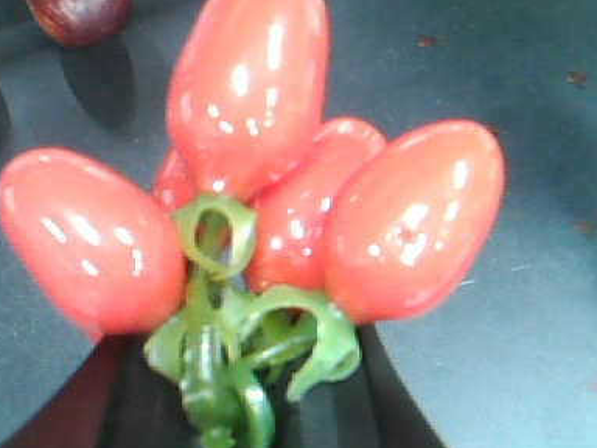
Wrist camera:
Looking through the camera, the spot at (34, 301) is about 40.5 centimetres away.
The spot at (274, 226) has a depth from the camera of 11.3 centimetres.
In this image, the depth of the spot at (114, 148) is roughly 45.6 centimetres.
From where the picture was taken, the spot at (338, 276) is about 10.4 centimetres away.
